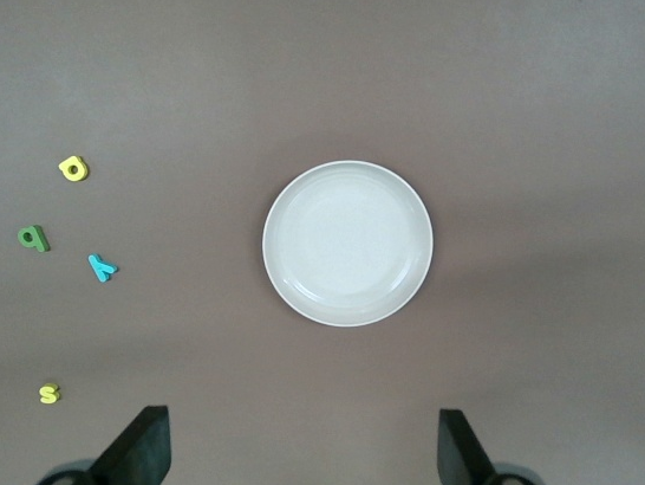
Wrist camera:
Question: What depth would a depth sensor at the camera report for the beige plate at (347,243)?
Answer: 55.0cm

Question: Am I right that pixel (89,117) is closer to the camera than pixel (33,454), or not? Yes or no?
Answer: yes

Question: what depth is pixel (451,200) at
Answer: 54.4cm

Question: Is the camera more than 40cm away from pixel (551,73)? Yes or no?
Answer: yes

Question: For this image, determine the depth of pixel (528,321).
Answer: 57.9cm

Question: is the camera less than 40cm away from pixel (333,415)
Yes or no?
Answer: no

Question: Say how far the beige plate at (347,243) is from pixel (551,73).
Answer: 30.2cm

